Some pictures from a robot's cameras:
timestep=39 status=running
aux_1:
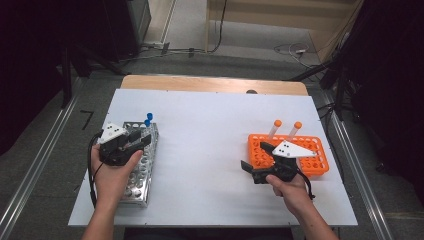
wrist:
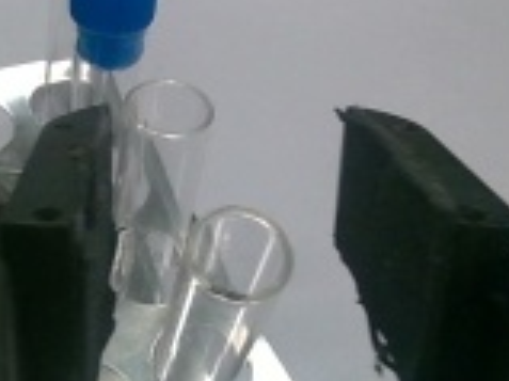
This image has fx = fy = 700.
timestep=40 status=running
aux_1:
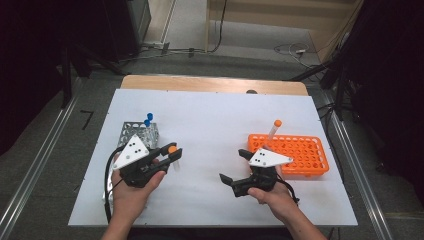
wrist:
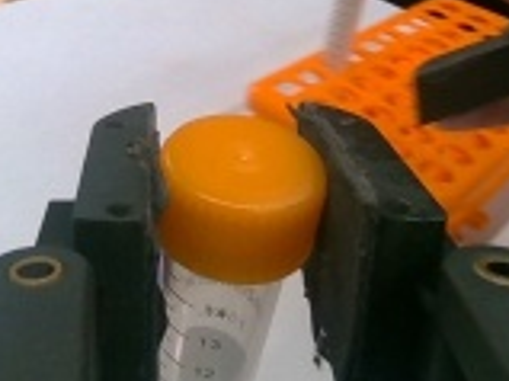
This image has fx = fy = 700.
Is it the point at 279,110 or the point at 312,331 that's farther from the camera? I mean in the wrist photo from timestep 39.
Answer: the point at 279,110
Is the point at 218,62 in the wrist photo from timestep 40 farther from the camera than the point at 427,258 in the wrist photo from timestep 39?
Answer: yes
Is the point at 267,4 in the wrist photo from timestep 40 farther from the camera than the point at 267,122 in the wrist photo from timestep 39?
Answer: yes
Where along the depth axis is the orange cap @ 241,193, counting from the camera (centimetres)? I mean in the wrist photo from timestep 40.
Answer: 9.5 cm
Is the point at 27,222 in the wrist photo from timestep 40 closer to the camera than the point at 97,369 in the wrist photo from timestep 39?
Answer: no
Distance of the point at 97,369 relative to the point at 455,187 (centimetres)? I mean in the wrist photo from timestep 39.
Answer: 4.9 cm
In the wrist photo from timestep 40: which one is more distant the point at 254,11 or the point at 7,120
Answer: the point at 254,11
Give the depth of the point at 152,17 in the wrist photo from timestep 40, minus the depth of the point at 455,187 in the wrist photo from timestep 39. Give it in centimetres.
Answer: 43.8 cm
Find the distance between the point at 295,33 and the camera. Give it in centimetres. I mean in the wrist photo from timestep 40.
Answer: 54.8 cm
